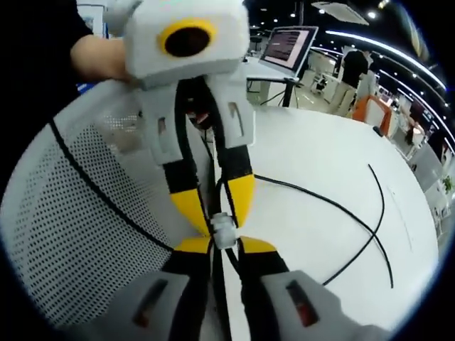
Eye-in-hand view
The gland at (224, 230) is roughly 1.9 cm across.
